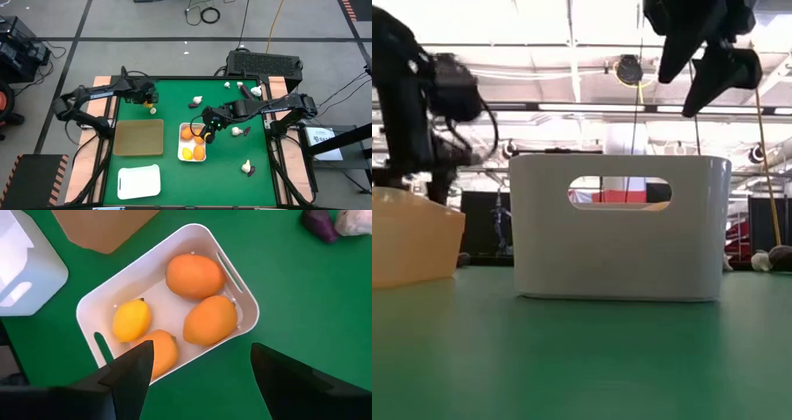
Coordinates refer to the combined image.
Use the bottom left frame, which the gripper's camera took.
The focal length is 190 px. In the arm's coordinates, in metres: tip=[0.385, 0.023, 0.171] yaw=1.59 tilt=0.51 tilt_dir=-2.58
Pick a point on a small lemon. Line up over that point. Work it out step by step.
Small lemon: pixel (131, 320)
Going straight down, the gripper lands at: (224, 338)
Gap right in the image ≈ -0.126 m
Gap up in the image ≈ 0.022 m
Image right, in the arm's axes = (cos(yaw), sin(yaw)) = (cos(1.59), sin(1.59)) = (-0.019, 1.000)
Image up, in the arm's axes = (-sin(yaw), cos(yaw)) = (-1.000, -0.019)
Move = gap right × image right + gap up × image up = -0.126 × (-0.019, 1.000) + 0.022 × (-1.000, -0.019) = (-0.020, -0.126) m
Goal = tip + move = (0.385, 0.023) + (-0.020, -0.126) = (0.365, -0.103) m
Distance to move = √((-0.020)² + (-0.126)²) = 0.128 m
Already lined up (within 0.02 m)? 0.128 ≥ 0.02, so no
